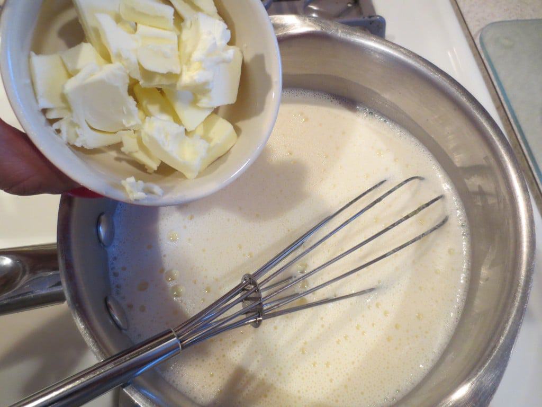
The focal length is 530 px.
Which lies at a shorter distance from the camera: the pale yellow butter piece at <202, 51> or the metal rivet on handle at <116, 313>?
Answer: pale yellow butter piece
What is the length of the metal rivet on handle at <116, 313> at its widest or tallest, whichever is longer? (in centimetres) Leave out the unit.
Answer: 1.5
